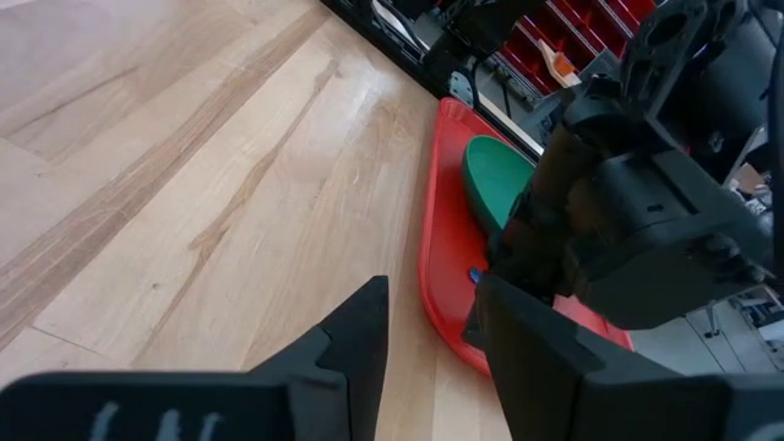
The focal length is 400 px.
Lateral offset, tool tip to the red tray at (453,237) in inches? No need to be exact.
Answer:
2 to the right
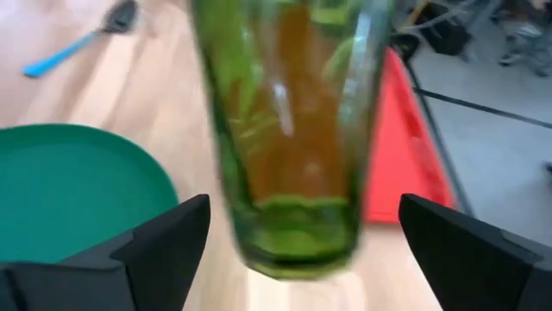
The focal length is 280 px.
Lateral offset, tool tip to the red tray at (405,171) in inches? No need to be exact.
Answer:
8 to the right
